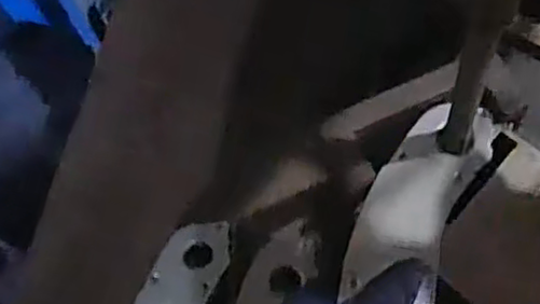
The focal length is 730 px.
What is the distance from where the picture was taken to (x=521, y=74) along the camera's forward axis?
0.554 m

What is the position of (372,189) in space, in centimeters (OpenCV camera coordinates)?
(6.9, 2.5, 48.3)

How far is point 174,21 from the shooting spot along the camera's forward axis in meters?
0.714

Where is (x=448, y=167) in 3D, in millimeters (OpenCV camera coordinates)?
(123, 11, 492)

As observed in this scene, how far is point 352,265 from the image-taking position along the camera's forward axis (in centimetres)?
46.4

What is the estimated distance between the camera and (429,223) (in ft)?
1.540

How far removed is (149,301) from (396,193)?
227 mm

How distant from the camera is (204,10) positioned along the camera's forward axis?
0.721 meters

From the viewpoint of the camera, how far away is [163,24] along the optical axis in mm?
714

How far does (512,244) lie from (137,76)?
0.387 m

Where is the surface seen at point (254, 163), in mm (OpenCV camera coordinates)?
(-12, 10, 662)

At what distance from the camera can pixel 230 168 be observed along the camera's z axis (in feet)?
2.171

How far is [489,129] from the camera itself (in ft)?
1.629

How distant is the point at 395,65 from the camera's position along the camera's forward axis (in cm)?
63.7

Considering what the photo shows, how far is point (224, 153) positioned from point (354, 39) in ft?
0.505
